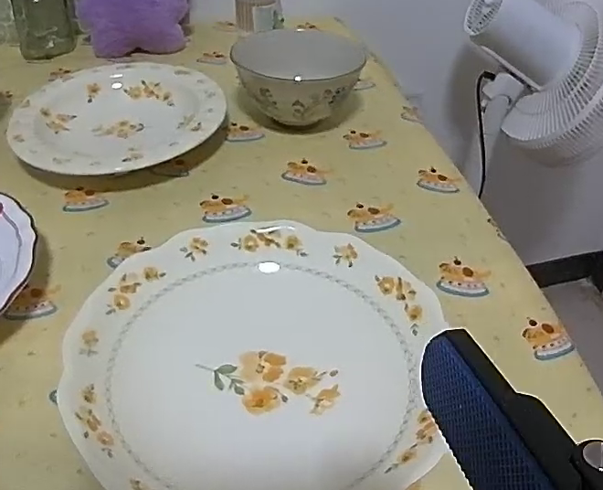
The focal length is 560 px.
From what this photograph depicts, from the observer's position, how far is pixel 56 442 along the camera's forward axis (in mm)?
272

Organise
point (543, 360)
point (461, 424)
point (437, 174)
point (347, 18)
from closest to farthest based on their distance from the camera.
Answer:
point (461, 424) → point (543, 360) → point (437, 174) → point (347, 18)

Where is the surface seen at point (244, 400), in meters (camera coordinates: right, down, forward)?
(-0.029, 0.086, 0.301)

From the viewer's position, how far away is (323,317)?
346mm

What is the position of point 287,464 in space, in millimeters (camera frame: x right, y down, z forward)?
(-3, 112, 273)

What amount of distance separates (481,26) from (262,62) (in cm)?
34.3

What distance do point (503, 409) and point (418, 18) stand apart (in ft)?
2.764

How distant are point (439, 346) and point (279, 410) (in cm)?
20.0

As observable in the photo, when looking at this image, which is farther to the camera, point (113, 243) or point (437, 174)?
point (437, 174)

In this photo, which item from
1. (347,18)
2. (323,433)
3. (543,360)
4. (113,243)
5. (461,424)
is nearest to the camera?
(461,424)

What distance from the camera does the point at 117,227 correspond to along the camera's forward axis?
0.411 meters

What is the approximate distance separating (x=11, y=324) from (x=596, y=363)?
129.2 cm

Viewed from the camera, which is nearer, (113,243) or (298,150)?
(113,243)

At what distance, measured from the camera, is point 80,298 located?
0.353 meters

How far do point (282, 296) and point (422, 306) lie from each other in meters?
0.088

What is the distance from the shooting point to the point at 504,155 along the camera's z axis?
1069mm

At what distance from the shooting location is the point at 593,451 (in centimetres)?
7.9

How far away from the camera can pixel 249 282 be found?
0.358 metres

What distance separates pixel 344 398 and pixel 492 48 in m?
0.582

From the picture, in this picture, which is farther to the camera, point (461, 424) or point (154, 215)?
point (154, 215)

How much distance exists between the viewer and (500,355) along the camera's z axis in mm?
339

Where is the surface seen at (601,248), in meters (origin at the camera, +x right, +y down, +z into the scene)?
(0.812, 0.032, 1.363)

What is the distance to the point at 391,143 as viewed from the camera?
52.2cm
